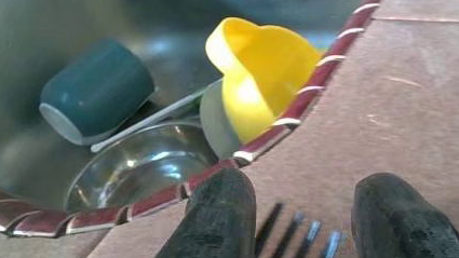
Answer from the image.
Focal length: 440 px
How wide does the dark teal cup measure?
10.8 centimeters.
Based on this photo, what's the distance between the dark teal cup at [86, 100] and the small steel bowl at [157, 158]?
9.6 centimeters.
